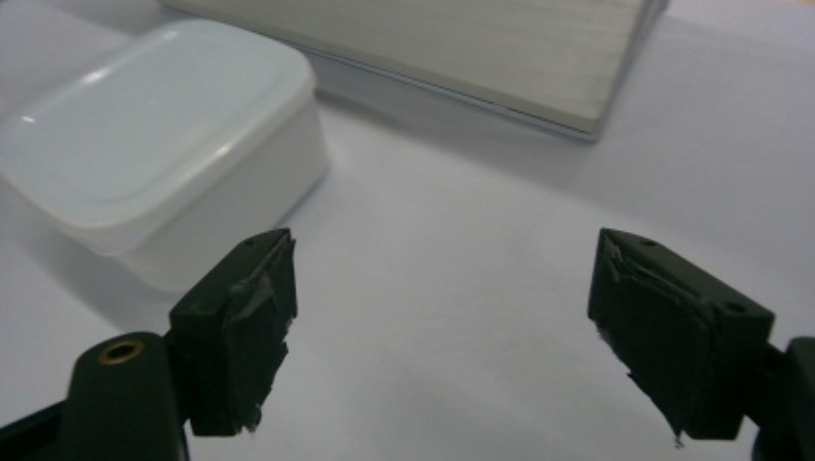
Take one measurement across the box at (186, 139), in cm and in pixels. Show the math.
Real span ~ 12.1 cm
Opposite edges: (62, 230), (302, 56)
Span in the image = sqrt((302 - 62)**2 + (230 - 56)**2) = 296 px
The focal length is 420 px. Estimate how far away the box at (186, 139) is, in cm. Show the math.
Distance from the camera = focal length * real span / span in the image = 420 * 12.1 / 296 = 17.2 cm
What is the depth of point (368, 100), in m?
0.275
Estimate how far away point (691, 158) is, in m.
0.226
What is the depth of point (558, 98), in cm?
24.0
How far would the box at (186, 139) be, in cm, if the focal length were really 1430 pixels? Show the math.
Distance from the camera = focal length * real span / span in the image = 1430 * 12.1 / 296 = 58.5 cm
